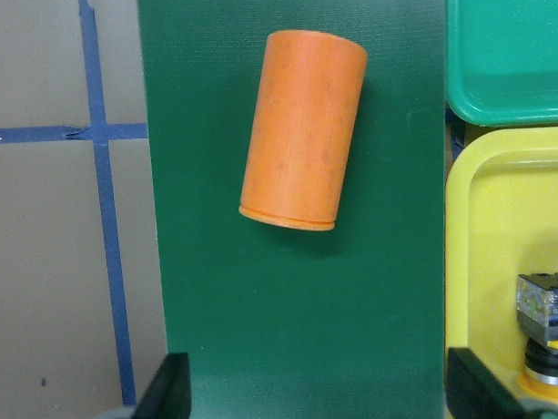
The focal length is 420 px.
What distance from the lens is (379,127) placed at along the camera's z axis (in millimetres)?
209

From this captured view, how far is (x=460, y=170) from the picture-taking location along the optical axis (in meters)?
0.251

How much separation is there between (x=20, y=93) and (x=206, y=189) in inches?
6.48

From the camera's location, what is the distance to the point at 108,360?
30.4 centimetres

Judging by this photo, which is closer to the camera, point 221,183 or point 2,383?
point 221,183

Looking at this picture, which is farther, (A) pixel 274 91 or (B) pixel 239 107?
(B) pixel 239 107

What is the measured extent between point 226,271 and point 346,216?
6.8cm

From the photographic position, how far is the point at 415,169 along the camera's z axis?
0.693 feet

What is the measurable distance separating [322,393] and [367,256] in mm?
79

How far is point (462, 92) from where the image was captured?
250 millimetres

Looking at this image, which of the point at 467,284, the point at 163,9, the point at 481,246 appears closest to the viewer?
the point at 163,9

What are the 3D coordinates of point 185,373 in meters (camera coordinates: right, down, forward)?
(-0.031, 0.054, 0.140)

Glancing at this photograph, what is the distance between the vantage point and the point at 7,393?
310 mm

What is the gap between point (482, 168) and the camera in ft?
0.886

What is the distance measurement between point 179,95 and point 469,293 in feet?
0.755

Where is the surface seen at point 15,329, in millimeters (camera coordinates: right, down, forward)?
(-187, 85, 303)

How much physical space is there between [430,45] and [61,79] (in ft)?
0.750

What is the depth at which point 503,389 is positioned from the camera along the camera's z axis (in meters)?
0.116

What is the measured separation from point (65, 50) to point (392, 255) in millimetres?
243

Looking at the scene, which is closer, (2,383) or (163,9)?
(163,9)

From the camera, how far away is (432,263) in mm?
218

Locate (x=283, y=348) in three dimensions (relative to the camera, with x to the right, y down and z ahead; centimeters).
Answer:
(0.2, 7.4, 22.5)

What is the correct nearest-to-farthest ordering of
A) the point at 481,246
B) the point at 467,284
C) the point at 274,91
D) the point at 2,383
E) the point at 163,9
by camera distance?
1. the point at 274,91
2. the point at 163,9
3. the point at 467,284
4. the point at 481,246
5. the point at 2,383
